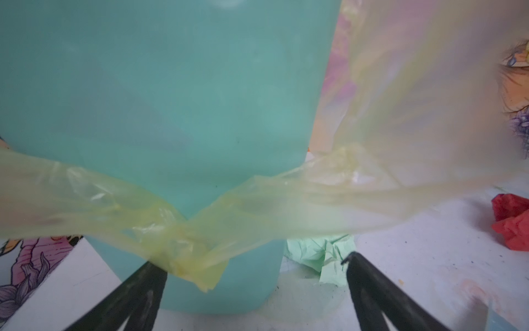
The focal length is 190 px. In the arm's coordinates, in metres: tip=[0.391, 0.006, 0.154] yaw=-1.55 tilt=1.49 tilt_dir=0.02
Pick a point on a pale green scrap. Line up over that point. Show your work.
Pale green scrap: pixel (320, 255)
Spot straight below the gripper: below the image
Error right in the image ≈ 0.088 m
Error up in the image ≈ 0.093 m
Image right, in the arm's axes = (cos(yaw), sin(yaw)) = (cos(-1.55), sin(-1.55)) = (0.021, -1.000)
Image up, in the arm's axes = (-sin(yaw), cos(yaw)) = (1.000, 0.021)
Move = error right × image right + error up × image up = 0.088 × (0.021, -1.000) + 0.093 × (1.000, 0.021) = (0.095, -0.086) m
Target = tip + move = (0.391, 0.006) + (0.095, -0.086) = (0.486, -0.080) m
Distance to move = √(0.095² + (-0.086)²) = 0.128 m
Lined up before moving (within 0.02 m)? 0.128 ≥ 0.02, so no
